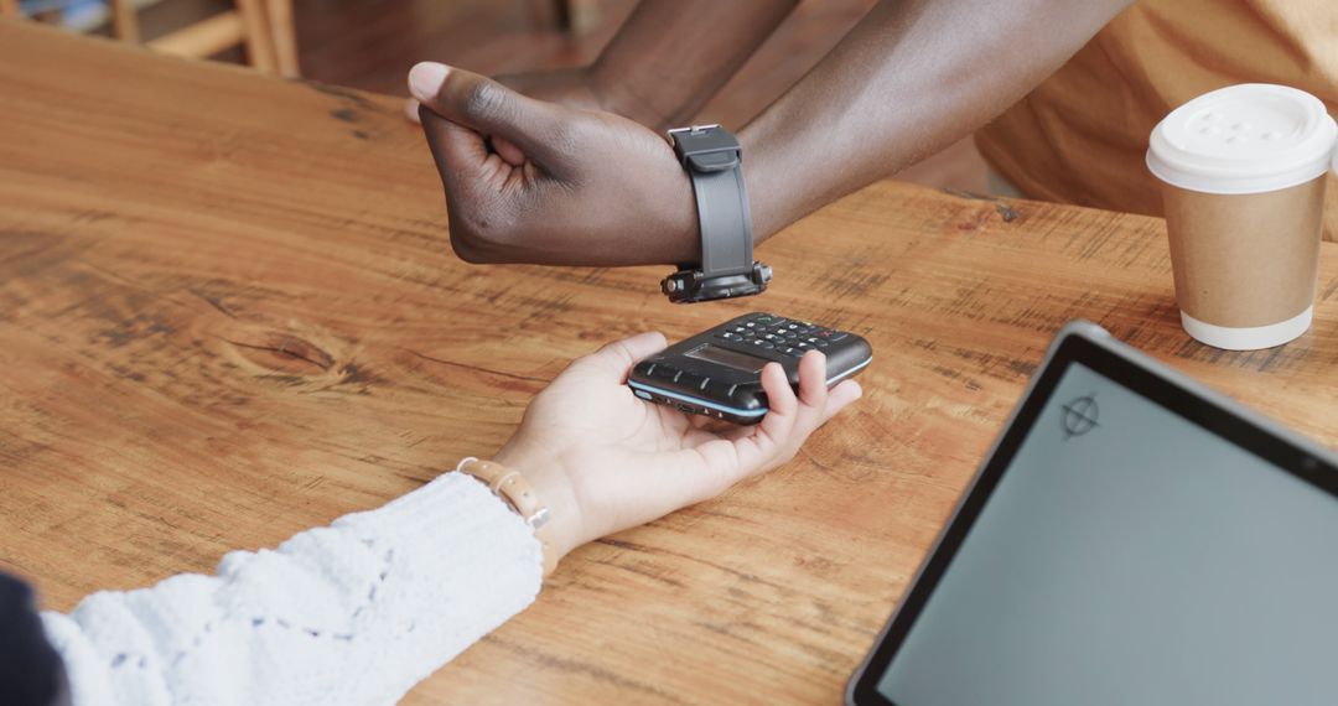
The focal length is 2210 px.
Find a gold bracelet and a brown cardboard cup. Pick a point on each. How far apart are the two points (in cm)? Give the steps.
Gold bracelet: pixel (515, 501), depth ≈ 89.0 cm
Brown cardboard cup: pixel (1246, 261), depth ≈ 94.1 cm
Gap in the image plane ≈ 32.3 cm
Depth gap = 94.1 − 89.0 = 5.1 cm
Total distance = √(gap in the image plane² + depth gap²) = √(32.3² + 5.1²) = 32.7 cm
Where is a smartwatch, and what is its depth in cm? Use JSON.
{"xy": [716, 219], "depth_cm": 100.6}
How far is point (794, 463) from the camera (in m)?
0.933
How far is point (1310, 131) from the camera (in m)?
0.919
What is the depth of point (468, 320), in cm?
106.2
